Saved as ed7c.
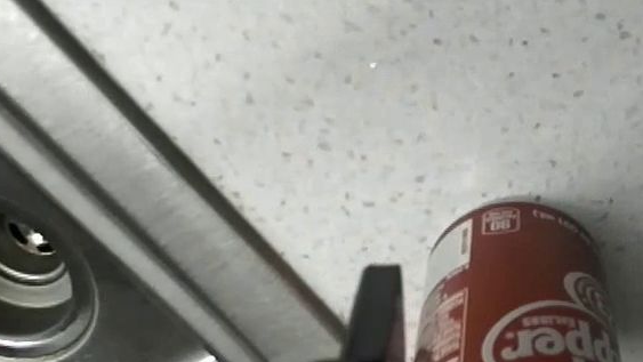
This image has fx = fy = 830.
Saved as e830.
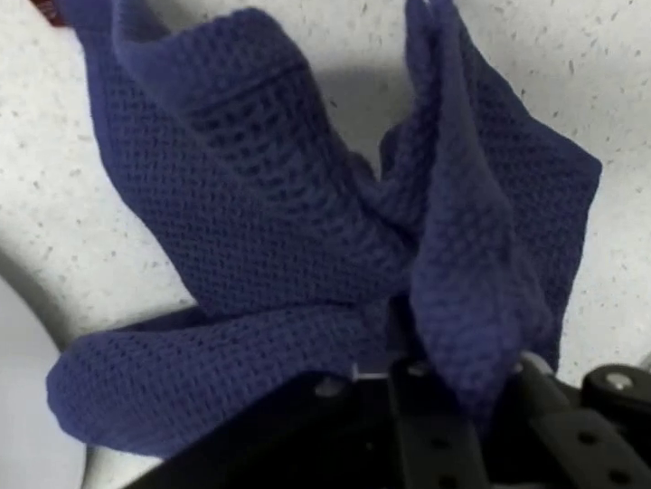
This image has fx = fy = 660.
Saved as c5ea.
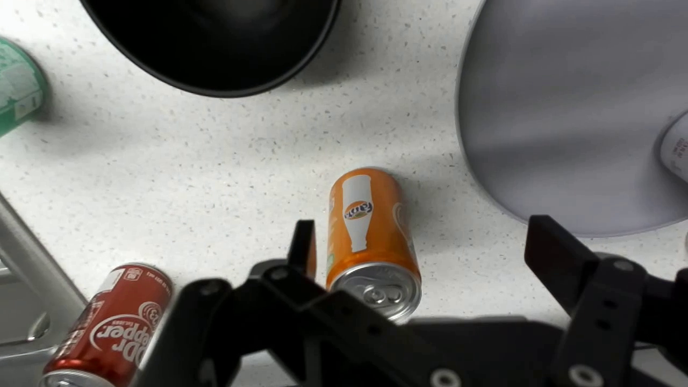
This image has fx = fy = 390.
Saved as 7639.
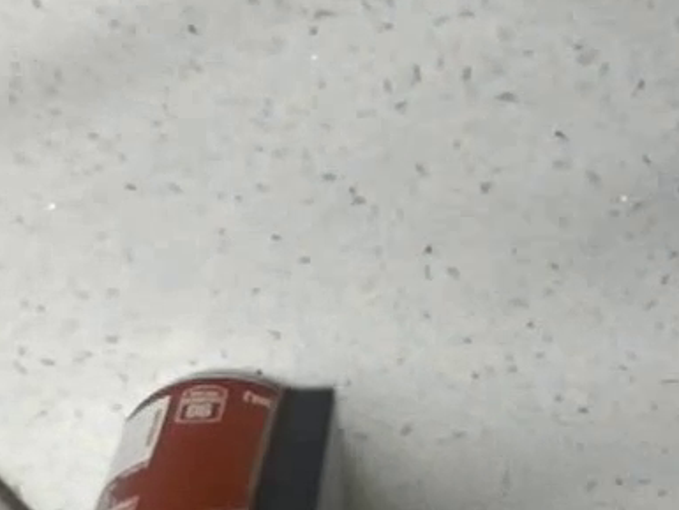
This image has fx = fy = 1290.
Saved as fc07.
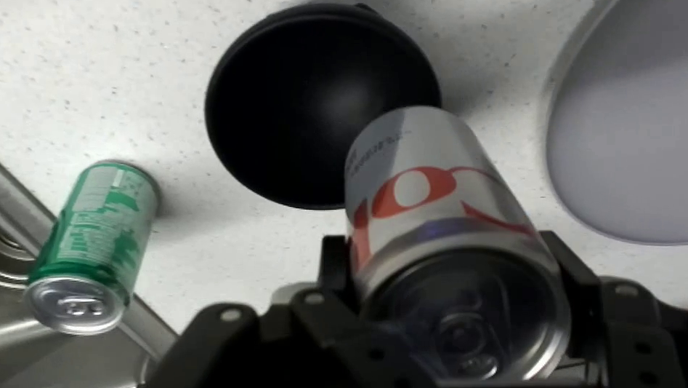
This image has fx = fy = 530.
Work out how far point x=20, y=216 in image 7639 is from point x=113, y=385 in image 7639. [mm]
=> 53 millimetres
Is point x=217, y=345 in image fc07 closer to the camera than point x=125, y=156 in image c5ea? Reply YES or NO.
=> YES
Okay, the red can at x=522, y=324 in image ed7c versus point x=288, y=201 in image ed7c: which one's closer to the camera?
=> The red can at x=522, y=324 in image ed7c
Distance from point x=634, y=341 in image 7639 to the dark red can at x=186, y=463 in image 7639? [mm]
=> 112 millimetres
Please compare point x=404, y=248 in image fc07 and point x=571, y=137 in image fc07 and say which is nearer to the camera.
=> Point x=404, y=248 in image fc07
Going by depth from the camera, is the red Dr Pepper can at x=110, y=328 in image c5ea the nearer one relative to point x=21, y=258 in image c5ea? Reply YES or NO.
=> YES
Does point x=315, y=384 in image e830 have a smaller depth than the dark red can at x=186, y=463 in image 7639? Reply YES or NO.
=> YES
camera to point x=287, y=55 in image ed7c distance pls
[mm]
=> 245 millimetres
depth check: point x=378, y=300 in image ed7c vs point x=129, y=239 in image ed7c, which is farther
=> Point x=129, y=239 in image ed7c
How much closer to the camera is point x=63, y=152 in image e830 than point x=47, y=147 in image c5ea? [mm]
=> 47 millimetres
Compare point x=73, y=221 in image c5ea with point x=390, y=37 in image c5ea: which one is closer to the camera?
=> Point x=390, y=37 in image c5ea
